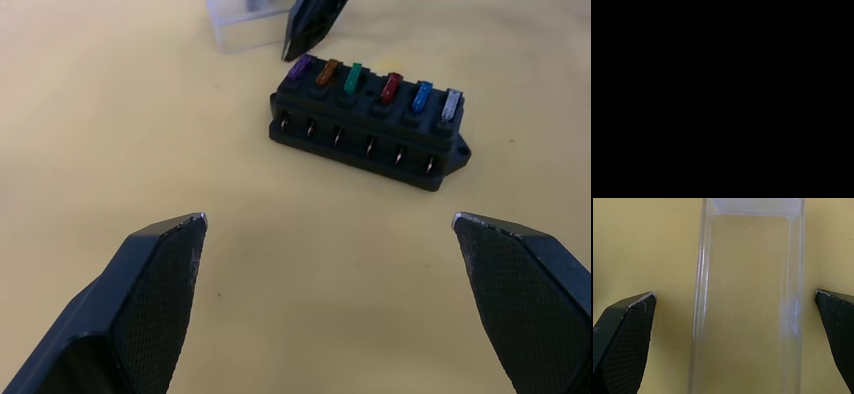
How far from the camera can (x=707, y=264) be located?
0.331 feet

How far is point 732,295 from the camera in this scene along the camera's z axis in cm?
10.1

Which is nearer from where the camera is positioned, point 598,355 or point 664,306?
point 598,355

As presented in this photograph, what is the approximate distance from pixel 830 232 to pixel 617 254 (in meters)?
0.097

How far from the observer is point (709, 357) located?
99 mm

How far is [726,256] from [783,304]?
0.032 meters

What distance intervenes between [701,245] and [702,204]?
0.062 ft

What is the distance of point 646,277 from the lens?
10.3 cm

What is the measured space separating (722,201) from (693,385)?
7.8cm

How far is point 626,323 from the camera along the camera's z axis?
0.229ft

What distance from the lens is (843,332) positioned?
0.270 feet

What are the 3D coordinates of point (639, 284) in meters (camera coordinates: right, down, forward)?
(-0.038, -0.005, 0.103)

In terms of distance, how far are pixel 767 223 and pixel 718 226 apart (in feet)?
0.070

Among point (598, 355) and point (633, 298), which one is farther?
point (633, 298)

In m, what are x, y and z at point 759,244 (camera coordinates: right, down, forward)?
(0.016, -0.023, 0.102)

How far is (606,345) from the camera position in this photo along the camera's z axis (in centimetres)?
6.0

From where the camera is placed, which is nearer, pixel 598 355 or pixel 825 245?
pixel 598 355

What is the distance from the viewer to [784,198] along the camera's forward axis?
9.7 centimetres

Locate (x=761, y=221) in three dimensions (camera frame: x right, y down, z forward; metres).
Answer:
(0.017, -0.033, 0.102)

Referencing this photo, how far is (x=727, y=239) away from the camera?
10.2 centimetres

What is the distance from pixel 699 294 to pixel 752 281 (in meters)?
0.024
